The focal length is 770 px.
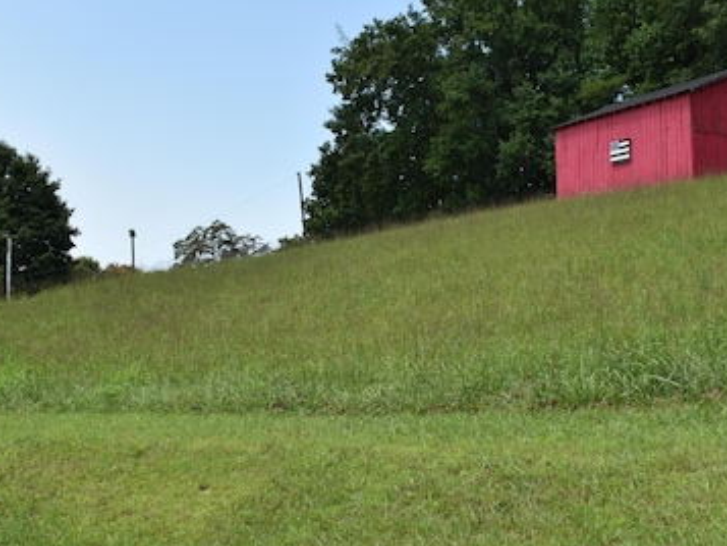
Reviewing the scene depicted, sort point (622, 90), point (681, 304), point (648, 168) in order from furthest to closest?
point (622, 90)
point (648, 168)
point (681, 304)

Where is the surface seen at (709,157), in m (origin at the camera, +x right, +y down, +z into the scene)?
(9.16, -3.09, 21.90)

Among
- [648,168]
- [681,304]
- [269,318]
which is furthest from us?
[648,168]

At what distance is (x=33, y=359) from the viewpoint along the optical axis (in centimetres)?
1280

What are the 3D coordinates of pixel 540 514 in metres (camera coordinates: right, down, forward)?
(0.96, 1.33, 4.41)

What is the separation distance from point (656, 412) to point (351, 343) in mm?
4844

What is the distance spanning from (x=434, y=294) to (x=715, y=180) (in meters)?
9.68

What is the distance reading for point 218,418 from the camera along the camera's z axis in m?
7.93

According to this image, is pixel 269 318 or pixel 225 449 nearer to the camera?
pixel 225 449

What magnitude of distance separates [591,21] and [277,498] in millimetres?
39469

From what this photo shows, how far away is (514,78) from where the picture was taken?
125 feet

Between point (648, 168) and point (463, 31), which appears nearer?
point (648, 168)

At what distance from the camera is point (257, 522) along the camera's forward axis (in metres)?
4.77

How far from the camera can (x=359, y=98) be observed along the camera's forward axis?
3983 centimetres

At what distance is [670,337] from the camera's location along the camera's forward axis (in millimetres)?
8230

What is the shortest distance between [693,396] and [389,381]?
9.69ft

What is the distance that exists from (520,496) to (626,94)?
112 feet

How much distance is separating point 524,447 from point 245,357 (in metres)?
5.99

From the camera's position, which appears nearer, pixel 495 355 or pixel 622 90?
pixel 495 355

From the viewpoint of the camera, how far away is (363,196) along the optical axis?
4015 cm

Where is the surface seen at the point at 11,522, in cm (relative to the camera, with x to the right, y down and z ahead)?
(-253, 180, 526)

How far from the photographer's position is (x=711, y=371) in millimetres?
7172

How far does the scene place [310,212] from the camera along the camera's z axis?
45071 millimetres
